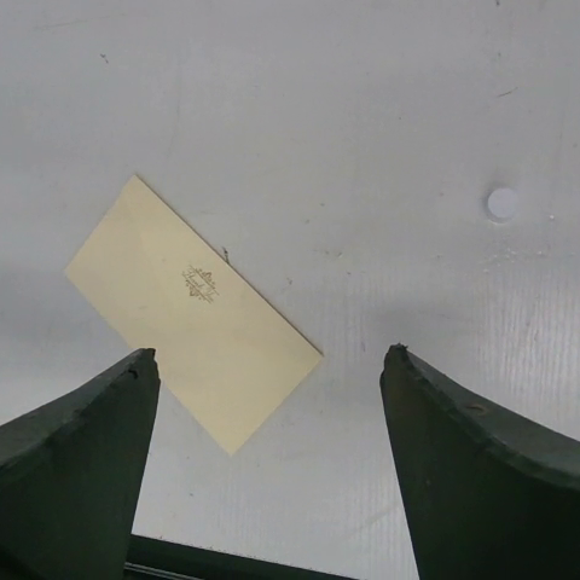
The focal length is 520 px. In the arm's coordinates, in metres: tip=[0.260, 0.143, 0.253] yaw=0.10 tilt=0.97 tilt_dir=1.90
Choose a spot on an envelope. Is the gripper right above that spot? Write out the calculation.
Envelope: at (146, 271)
Spot straight below the gripper: (377, 337)
Offset right in the picture ≈ -0.189 m
Offset up in the picture ≈ 0.052 m
Picture right, in the arm's axes = (cos(yaw), sin(yaw)) = (cos(0.10), sin(0.10)) = (0.995, 0.100)
Picture up, in the arm's axes = (-sin(yaw), cos(yaw)) = (-0.100, 0.995)
Move = offset right × picture right + offset up × picture up = -0.189 × (0.995, 0.100) + 0.052 × (-0.100, 0.995) = (-0.193, 0.033) m
New position = tip + move = (0.260, 0.143) + (-0.193, 0.033) = (0.067, 0.176) m
Distance to move = √((-0.193)² + 0.033²) = 0.196 m
Lined up (within 0.02 m)? 0.196 ≥ 0.02, so no
